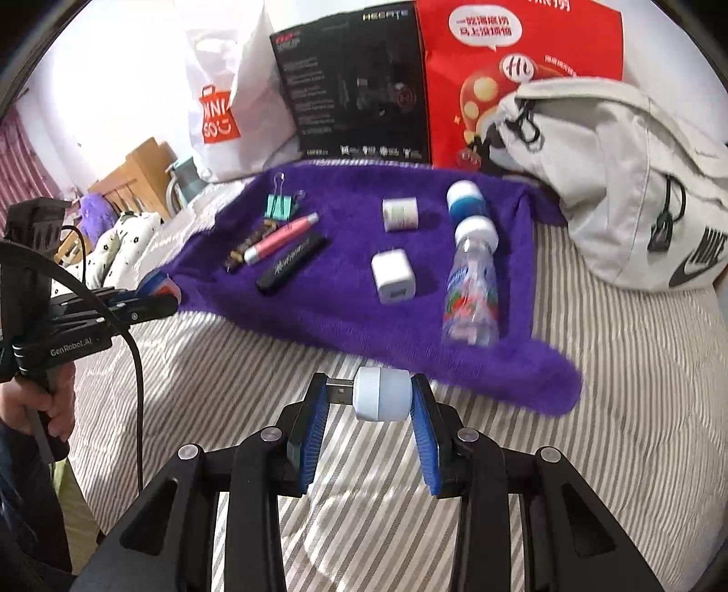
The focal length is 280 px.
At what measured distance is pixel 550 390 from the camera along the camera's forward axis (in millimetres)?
140

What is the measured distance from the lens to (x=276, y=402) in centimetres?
18.8

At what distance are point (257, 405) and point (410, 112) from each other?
361 mm

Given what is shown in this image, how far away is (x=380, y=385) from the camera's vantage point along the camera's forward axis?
0.364ft

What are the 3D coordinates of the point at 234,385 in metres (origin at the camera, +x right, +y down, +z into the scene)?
(-0.109, 0.061, 0.201)

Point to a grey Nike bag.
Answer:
[637, 182]

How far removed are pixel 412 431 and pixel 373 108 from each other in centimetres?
36.7

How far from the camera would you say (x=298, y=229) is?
0.913ft

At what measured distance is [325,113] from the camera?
0.327 metres

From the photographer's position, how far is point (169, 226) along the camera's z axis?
40.1cm

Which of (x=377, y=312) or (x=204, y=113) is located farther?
(x=204, y=113)

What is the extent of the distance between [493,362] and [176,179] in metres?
0.664

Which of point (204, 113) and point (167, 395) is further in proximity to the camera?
point (204, 113)

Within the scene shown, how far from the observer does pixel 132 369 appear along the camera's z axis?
22.0 centimetres

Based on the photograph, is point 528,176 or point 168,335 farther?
point 528,176

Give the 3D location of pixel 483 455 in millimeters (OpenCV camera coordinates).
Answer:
(31, 39, 64)

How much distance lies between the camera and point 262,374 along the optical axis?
203 mm

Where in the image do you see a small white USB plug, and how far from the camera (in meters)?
(380, 394), 0.110 meters

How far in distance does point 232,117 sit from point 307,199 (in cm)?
19.0
